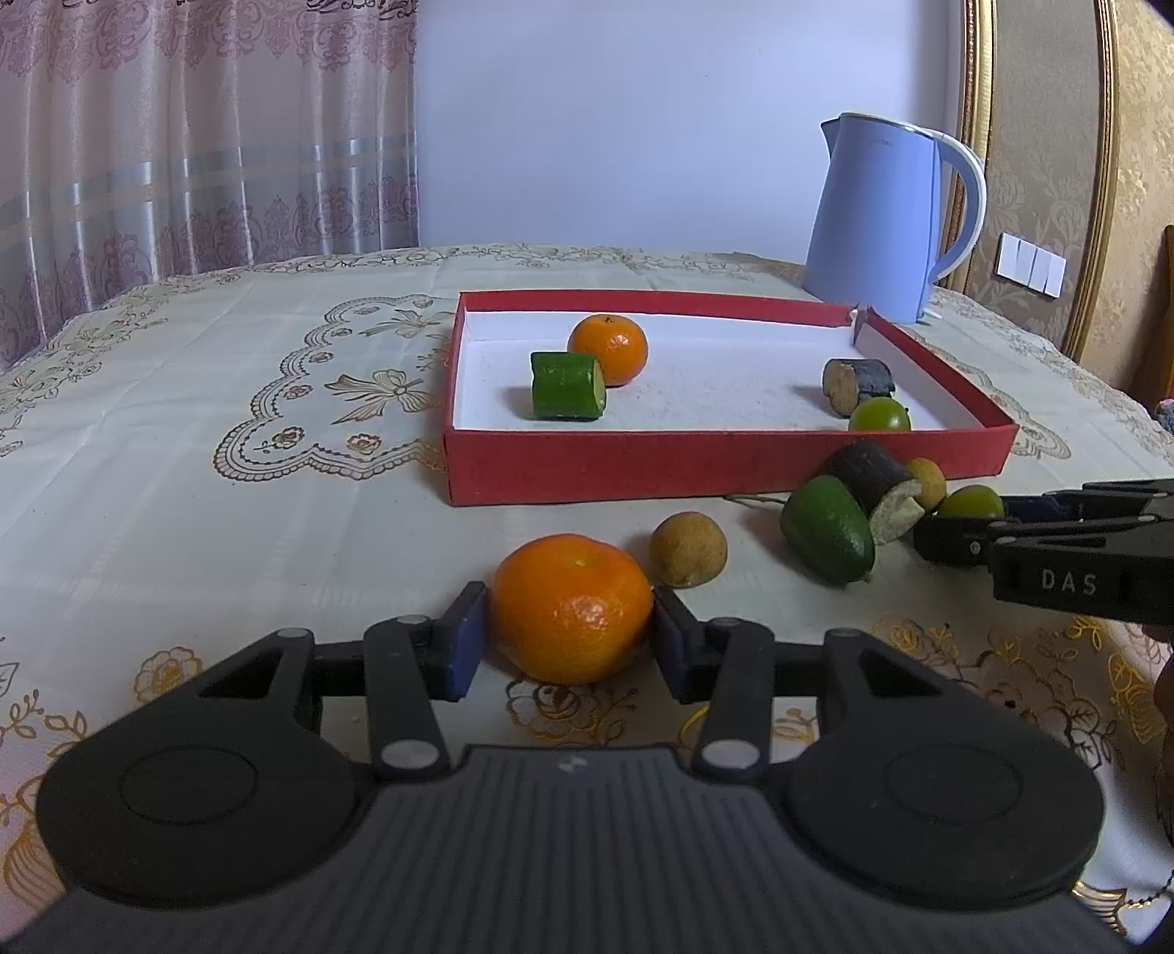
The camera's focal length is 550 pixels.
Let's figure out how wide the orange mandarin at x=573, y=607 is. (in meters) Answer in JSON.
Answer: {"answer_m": 0.040}
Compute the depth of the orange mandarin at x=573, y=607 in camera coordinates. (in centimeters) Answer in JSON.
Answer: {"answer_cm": 12.6}
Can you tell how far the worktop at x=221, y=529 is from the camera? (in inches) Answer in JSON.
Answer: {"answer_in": 7.4}
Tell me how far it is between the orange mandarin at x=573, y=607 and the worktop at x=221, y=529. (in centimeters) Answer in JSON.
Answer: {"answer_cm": 15.6}
